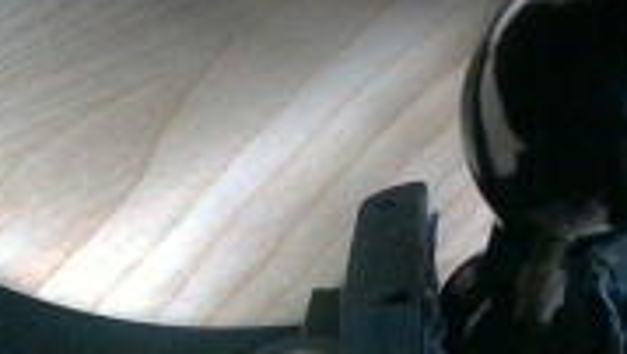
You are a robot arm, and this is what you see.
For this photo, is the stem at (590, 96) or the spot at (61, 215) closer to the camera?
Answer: the stem at (590, 96)
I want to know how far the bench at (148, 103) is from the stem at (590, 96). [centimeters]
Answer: 12.3 centimeters
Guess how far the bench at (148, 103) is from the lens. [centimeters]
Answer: 17.1 centimeters
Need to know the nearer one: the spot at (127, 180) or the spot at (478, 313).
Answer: the spot at (478, 313)
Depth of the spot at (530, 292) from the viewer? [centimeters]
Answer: 7.8 centimeters
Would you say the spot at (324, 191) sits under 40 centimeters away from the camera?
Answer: yes
